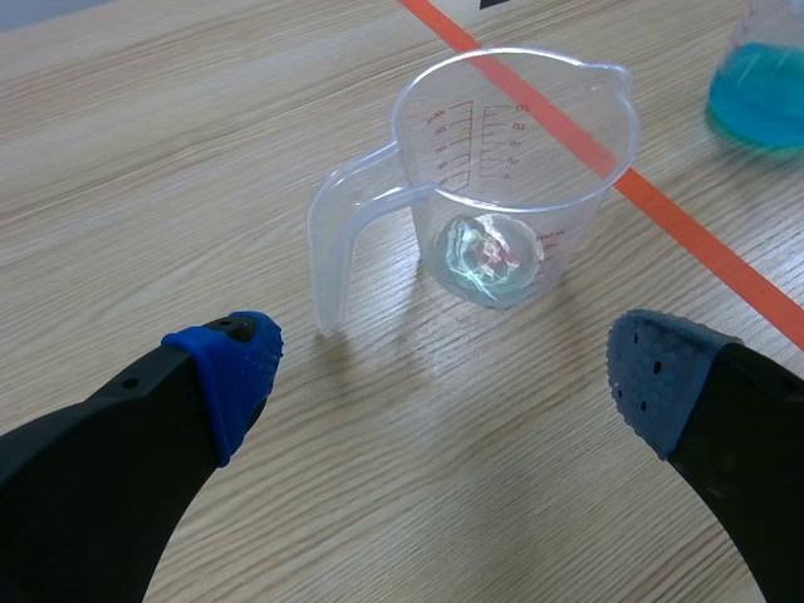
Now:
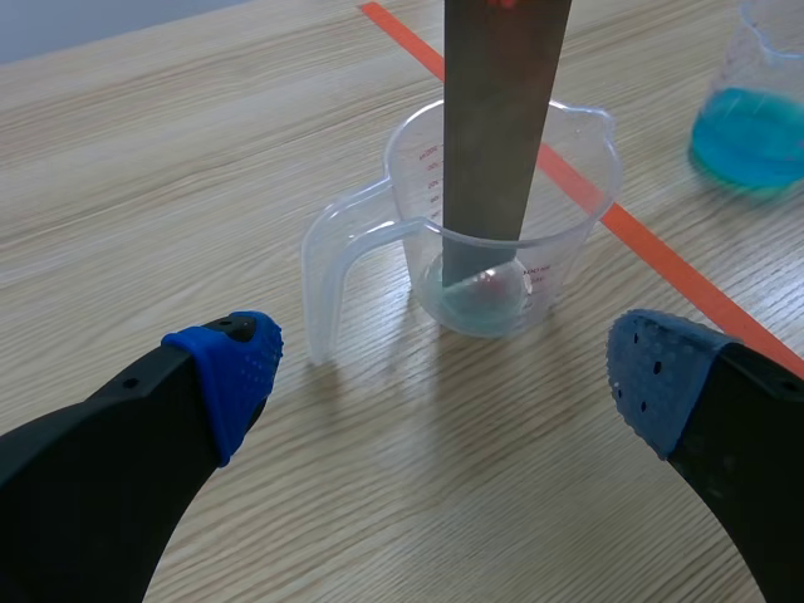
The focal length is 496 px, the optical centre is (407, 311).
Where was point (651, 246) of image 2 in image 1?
[666, 211]
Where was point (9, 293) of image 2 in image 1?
[13, 269]
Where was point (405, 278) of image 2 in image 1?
[414, 247]
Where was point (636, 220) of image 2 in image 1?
[651, 184]
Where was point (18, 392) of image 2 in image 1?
[28, 368]
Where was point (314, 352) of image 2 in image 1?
[323, 324]
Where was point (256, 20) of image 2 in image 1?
out of view
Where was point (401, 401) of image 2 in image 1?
[412, 372]
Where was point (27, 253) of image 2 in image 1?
[29, 228]
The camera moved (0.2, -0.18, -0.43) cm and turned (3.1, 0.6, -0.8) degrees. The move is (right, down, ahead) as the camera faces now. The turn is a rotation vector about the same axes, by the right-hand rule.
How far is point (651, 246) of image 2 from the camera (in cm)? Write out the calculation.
Match in image 1: (666, 211)
Lens distortion: small
Corrected for the turn = (666, 211) rotated by (-3.1, -0.6, 0.8) degrees = (658, 243)
Shift in x = 658 - 651 = 7 px, too small to triangulate
Depth by eye ~ 28.2 cm
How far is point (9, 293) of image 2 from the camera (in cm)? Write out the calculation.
Match in image 1: (13, 269)
Lens distortion: small
Corrected for the turn = (13, 269) rotated by (-3.1, -0.6, 0.8) degrees = (6, 290)
Shift in x = 6 - 9 = -3 px, too small to triangulate
Depth by eye ~ 27.0 cm
